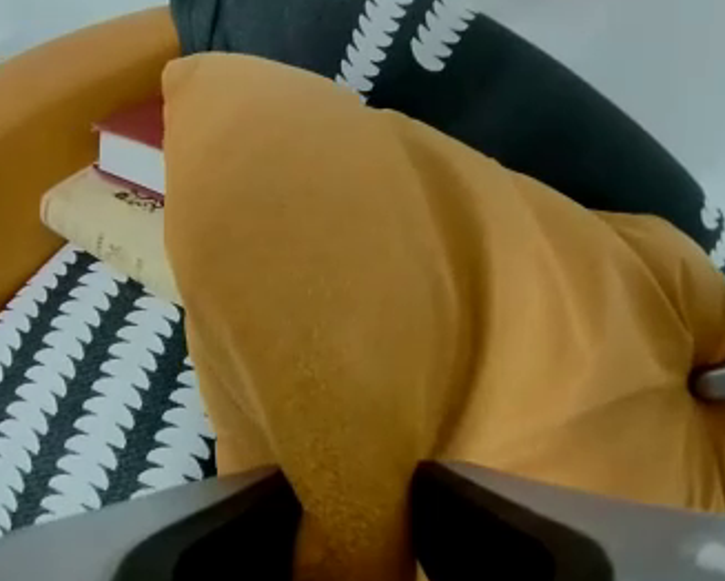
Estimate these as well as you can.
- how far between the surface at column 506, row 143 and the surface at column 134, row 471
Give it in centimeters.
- Around 50.7 centimetres
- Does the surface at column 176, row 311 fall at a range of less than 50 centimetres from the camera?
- Yes
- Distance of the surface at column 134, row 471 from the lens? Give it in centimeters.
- Around 21.0 centimetres
